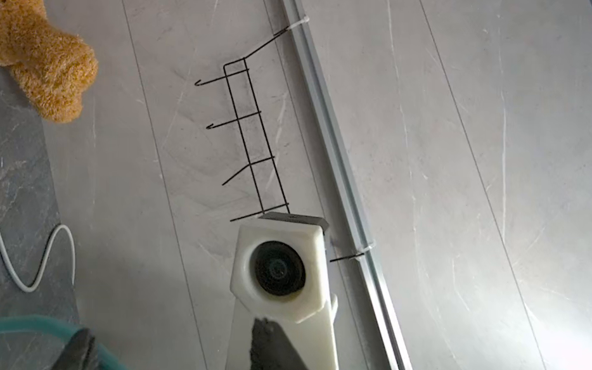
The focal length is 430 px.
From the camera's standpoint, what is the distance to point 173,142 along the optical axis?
0.729 m

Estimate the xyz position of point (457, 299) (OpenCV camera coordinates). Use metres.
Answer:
(0.232, 0.157, 0.788)

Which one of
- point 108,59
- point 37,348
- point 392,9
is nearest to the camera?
point 37,348

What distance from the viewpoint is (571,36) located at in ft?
2.617

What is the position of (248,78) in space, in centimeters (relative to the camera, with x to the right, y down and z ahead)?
(-8.5, -17.6, 73.9)

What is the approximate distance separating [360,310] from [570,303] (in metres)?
0.303

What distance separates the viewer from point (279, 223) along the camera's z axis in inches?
6.95

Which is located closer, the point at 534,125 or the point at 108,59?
the point at 108,59

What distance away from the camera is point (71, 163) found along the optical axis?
70.5cm

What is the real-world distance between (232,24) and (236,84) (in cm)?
10.4

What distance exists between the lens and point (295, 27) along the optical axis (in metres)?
0.719

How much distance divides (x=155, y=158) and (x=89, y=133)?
134 millimetres

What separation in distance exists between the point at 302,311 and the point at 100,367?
0.091 m

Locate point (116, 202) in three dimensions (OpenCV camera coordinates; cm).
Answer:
(-31.9, 3.2, 72.1)

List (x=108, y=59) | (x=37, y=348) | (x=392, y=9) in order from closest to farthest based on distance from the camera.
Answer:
(x=37, y=348), (x=108, y=59), (x=392, y=9)

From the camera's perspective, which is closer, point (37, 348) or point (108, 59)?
point (37, 348)

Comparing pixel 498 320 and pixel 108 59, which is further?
pixel 498 320

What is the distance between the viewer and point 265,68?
0.742 metres

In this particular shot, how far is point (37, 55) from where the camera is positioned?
0.447 metres

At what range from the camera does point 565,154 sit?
80.1cm

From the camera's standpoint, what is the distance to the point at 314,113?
75.1 centimetres

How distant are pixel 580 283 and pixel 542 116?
240 millimetres

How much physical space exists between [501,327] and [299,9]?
1.829 feet
